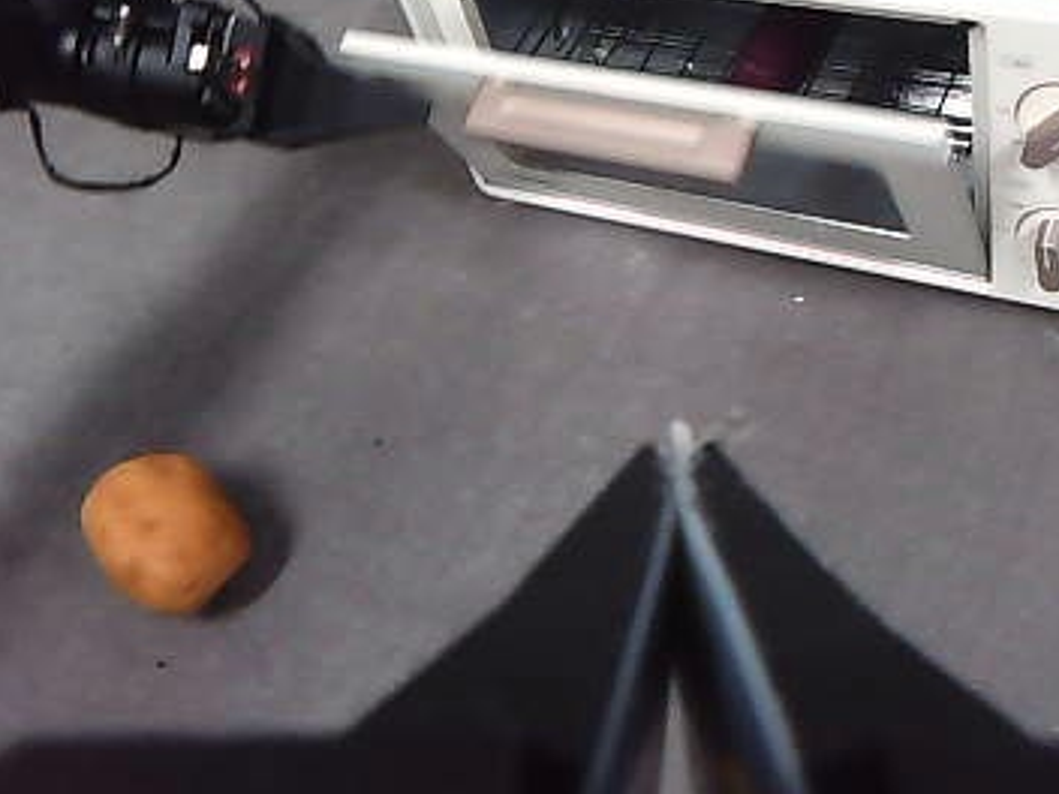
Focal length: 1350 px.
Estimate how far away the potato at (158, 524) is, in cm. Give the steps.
Physical size ~ 7.9 cm
Edges: (105, 472), (218, 584)
Size in the image = sqrt((218 - 105)**2 + (584 - 472)**2) = 159 px
Depth = focal length * physical size / size in the image = 1350 * 7.9 / 159 = 67.1 cm
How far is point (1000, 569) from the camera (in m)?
0.60
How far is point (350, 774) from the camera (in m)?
0.06
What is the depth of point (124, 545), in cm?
62.2
